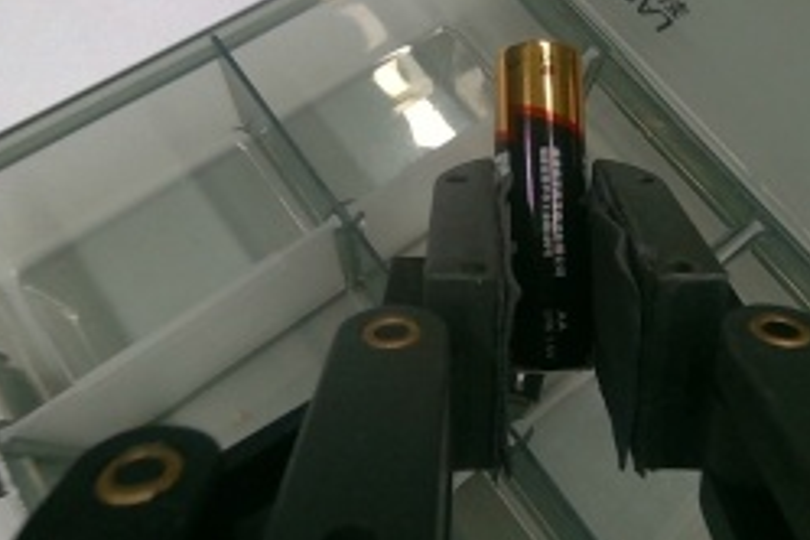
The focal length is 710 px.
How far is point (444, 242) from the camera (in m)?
0.083
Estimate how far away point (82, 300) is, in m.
0.157
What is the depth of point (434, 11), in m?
0.188
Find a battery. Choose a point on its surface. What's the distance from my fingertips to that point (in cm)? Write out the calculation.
Where the fingertips would meet: pixel (539, 217), depth: about 11.2 cm
Battery: pixel (538, 115), depth: about 10.0 cm
Forward = object depth - fingertip depth = 10.0 - 11.2 = -1.2 cm
Right of the fingertips: about -0.1 cm
Down from the fingertips: about -1.5 cm
Total distance = sqrt(forward^2 + right^2 + down^2) = sqrt((-1.2)^2 + (-0.1)^2 + (-1.5)^2) = 1.9 cm
